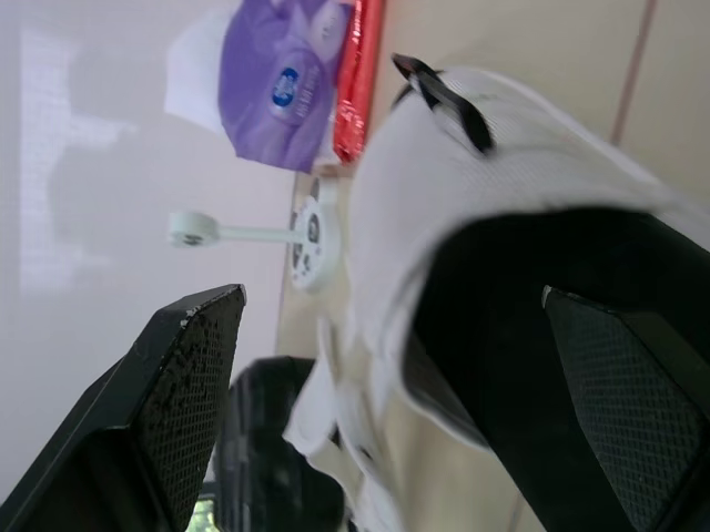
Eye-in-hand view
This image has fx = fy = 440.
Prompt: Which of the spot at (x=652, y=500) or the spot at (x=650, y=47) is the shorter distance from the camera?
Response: The spot at (x=652, y=500) is nearer.

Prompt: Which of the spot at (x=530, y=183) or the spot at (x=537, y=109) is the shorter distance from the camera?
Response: The spot at (x=530, y=183) is nearer.

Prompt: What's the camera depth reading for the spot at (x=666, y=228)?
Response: Approximately 10.3 centimetres.

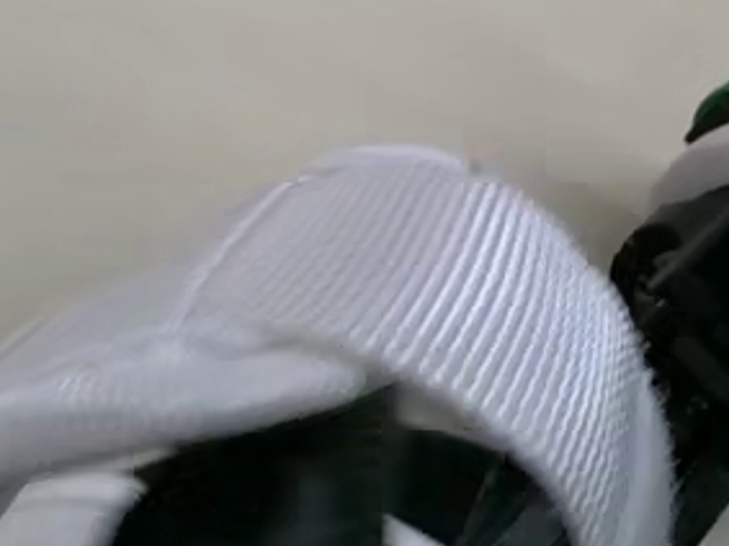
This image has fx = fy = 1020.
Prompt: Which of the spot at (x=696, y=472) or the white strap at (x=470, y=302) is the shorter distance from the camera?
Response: The white strap at (x=470, y=302) is nearer.

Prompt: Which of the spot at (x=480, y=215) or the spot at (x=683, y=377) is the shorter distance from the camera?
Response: The spot at (x=480, y=215) is nearer.

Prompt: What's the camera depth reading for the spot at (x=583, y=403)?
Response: Approximately 7.5 centimetres.

